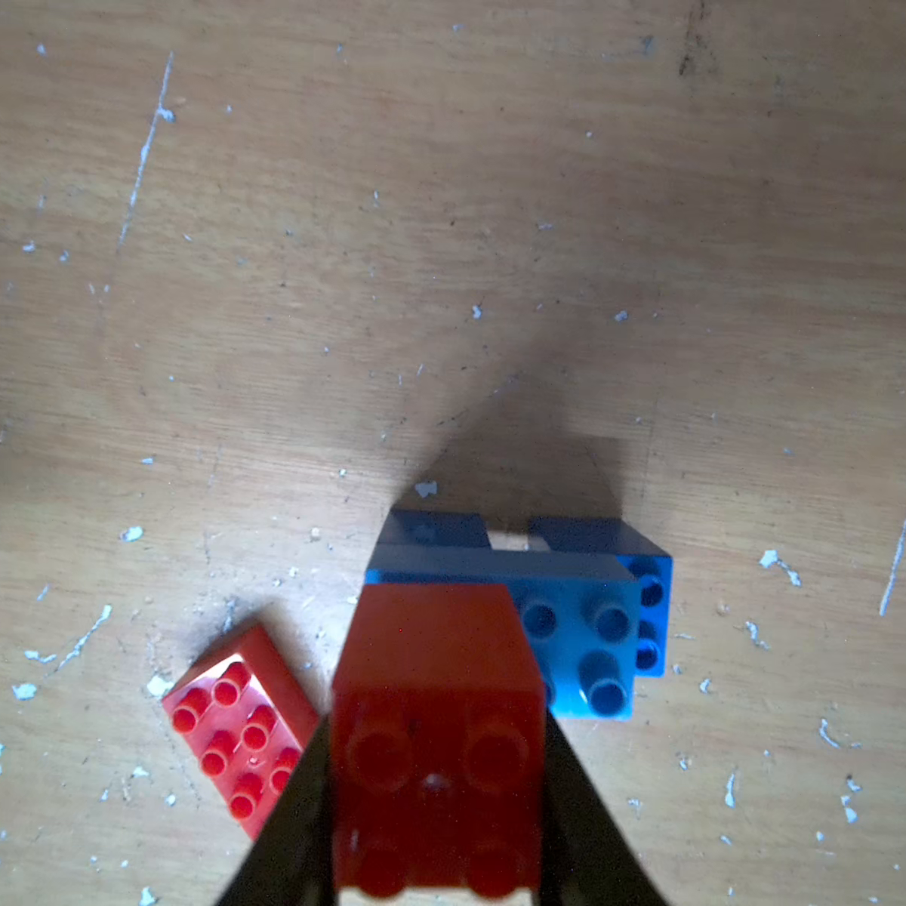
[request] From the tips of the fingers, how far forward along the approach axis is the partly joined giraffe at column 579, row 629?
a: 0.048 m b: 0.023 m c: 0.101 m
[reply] b
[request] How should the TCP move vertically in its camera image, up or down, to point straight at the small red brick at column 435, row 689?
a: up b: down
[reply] a
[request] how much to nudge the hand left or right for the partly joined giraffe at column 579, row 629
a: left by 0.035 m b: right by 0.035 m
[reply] b
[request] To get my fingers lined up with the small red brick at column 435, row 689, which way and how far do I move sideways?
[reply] Right by 0.002 m
